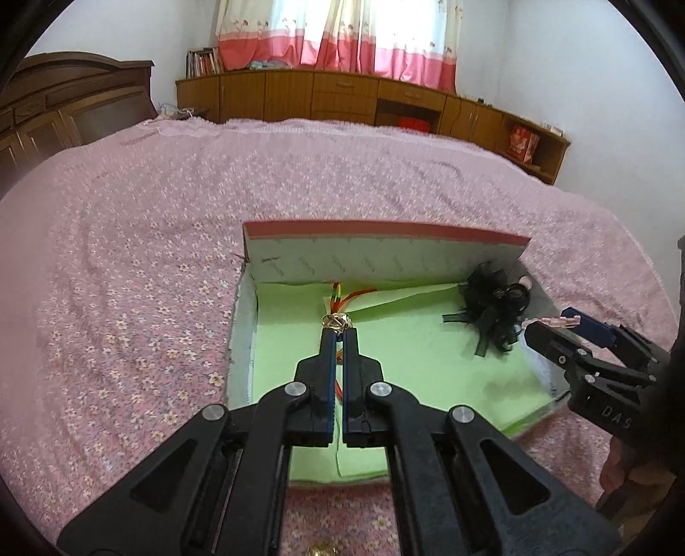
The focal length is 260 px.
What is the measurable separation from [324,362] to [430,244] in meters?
0.16

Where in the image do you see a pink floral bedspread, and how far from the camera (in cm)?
(128, 239), 26.8 cm

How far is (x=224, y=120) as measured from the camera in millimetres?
1694

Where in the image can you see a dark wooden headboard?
(64, 99)

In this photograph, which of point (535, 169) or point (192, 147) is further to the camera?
point (535, 169)

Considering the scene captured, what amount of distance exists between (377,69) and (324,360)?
2.51 m

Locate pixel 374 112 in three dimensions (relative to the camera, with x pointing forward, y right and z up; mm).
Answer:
(1821, 286, 1298)

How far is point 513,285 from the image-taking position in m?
0.22

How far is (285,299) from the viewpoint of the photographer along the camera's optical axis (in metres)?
0.23

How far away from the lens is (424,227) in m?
0.20

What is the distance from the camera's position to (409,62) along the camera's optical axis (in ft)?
5.68

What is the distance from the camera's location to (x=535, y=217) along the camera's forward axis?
37.9 cm

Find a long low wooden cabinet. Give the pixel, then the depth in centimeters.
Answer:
[342,96], 171.9 centimeters

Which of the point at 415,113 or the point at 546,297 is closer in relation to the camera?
the point at 546,297

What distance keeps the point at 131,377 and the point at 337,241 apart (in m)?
0.20

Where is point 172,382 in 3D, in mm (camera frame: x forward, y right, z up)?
(154, -123, -80)

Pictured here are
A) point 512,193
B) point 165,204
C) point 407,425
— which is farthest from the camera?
point 512,193

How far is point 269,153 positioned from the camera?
45.8 centimetres

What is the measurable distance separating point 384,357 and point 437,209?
0.26 m

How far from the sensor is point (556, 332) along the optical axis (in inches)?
4.77
